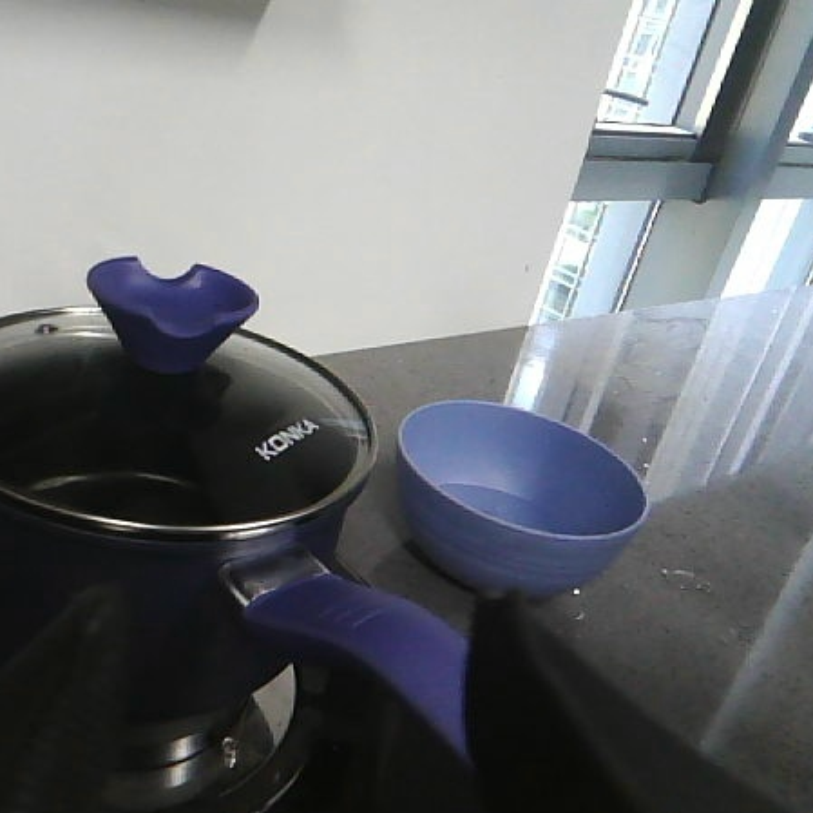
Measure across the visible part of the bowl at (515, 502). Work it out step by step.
Physical size ≈ 14.0 cm
Opposite edges: (399, 484), (645, 517)
Size in pixels = √((645 − 399)² + (517 − 484)²) = 248 px
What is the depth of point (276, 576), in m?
0.279
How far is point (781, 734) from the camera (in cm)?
46.2
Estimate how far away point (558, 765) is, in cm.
9.1
